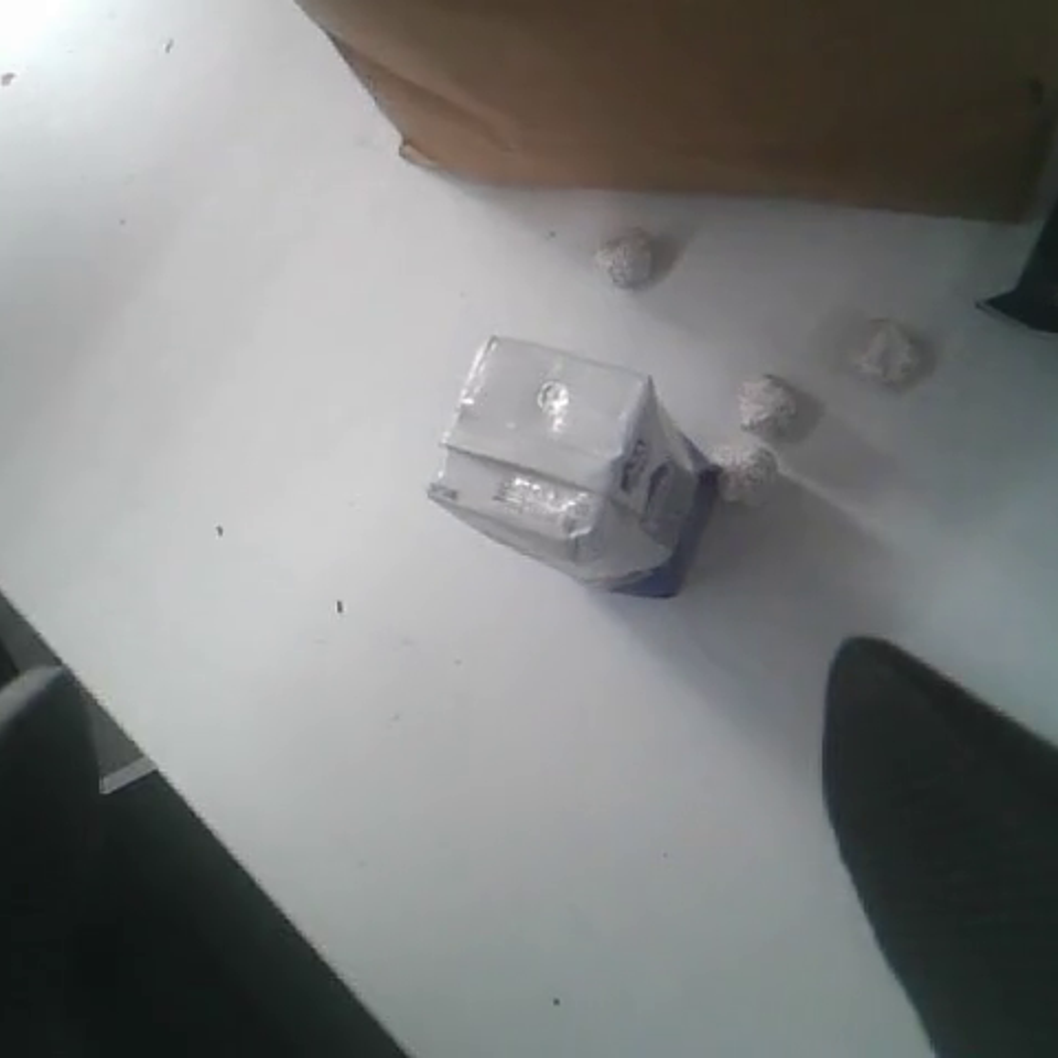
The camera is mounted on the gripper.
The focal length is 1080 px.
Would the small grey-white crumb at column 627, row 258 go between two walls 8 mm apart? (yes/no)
no
